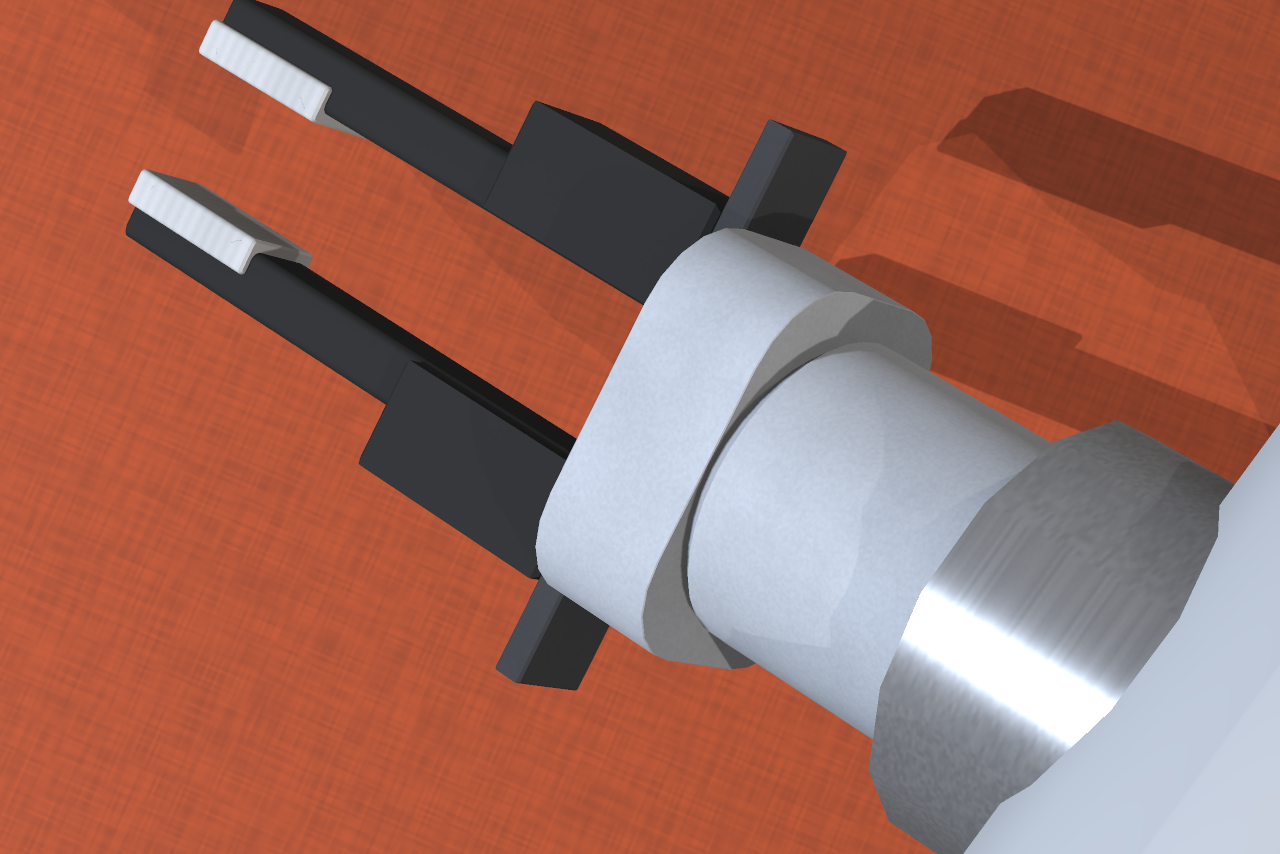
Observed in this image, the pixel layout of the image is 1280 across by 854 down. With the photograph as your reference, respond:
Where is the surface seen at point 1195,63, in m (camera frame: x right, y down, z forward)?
(0.126, -0.083, 0.897)

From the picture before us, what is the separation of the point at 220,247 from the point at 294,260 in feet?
0.050

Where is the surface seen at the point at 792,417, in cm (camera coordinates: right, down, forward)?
(2.5, -0.2, 64.6)

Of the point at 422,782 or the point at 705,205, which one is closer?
the point at 705,205

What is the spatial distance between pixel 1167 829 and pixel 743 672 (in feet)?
1.016

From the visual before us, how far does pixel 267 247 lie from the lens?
736 millimetres

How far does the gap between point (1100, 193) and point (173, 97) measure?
21.1cm

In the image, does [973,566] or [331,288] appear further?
[331,288]

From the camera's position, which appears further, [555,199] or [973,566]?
[555,199]

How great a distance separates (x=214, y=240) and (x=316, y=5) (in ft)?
0.559

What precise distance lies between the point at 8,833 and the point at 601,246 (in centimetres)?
25.3

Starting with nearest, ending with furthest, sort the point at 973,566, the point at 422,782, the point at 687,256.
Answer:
1. the point at 973,566
2. the point at 687,256
3. the point at 422,782

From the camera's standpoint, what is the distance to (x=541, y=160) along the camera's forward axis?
0.698 meters

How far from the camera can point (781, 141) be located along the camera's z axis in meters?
0.673

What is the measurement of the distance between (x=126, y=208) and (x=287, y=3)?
0.195 ft

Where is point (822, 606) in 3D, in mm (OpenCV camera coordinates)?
(29, 29, 637)

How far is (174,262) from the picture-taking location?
2.442 ft

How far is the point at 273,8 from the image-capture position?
75.0 cm

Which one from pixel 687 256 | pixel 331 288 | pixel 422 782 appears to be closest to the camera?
pixel 687 256

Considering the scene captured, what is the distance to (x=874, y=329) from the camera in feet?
2.201

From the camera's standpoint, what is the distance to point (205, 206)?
74.1cm

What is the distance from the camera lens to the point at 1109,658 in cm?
59.8

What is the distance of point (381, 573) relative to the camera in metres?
0.877
